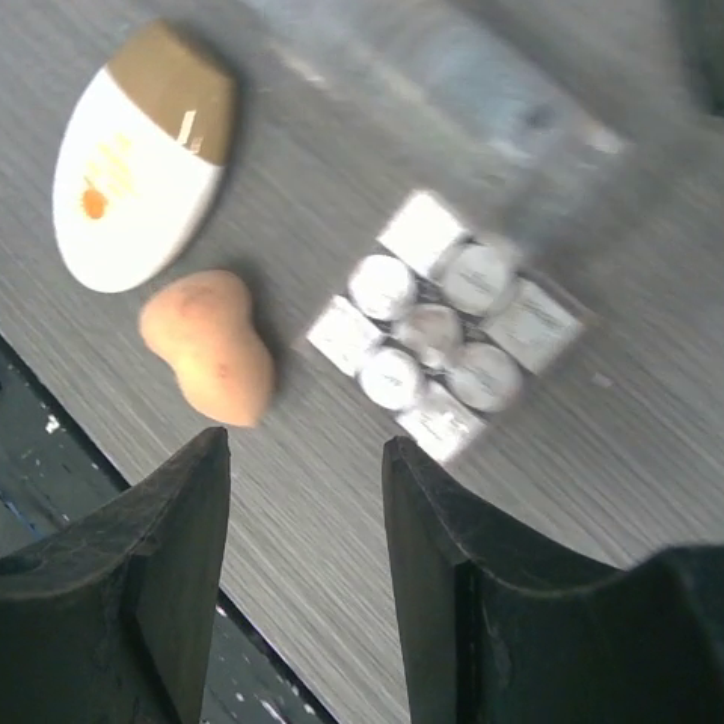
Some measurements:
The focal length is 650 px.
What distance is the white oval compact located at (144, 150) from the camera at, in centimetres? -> approximately 21.5 cm
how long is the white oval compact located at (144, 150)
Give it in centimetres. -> approximately 9.6 cm
